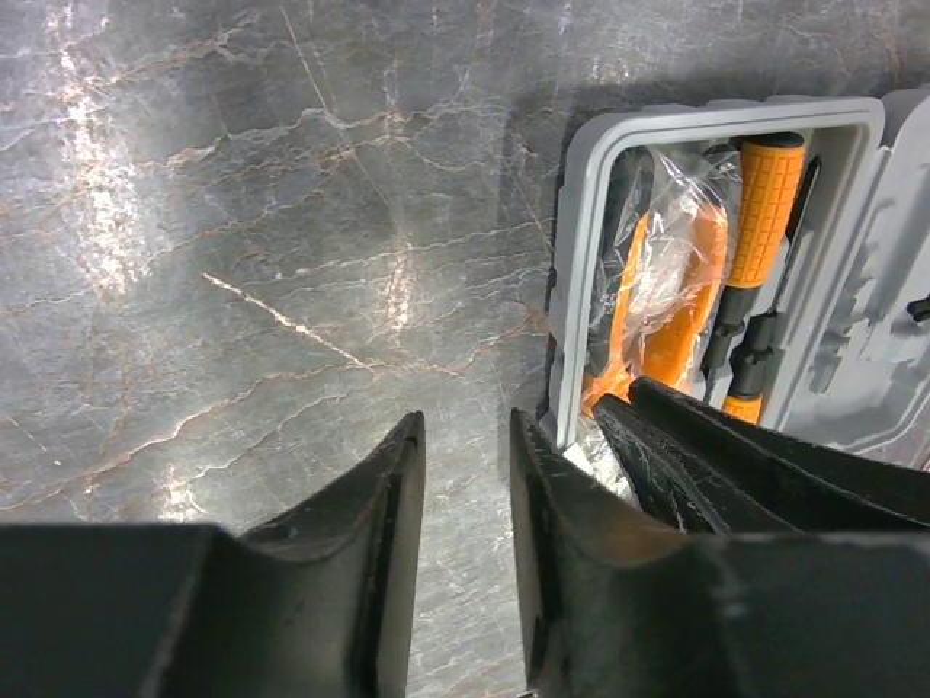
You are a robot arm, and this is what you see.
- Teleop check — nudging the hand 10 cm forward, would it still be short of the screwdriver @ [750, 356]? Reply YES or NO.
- NO
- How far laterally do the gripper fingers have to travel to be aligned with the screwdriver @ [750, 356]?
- right: 4.9 in
